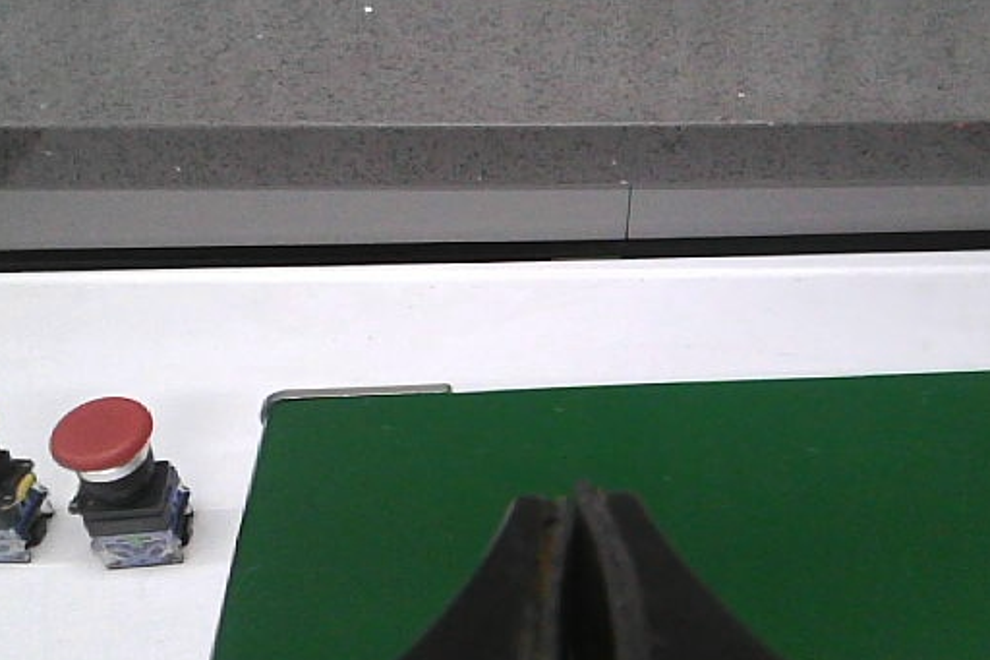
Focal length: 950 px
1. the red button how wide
3.8 cm
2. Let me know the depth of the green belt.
35.5 cm
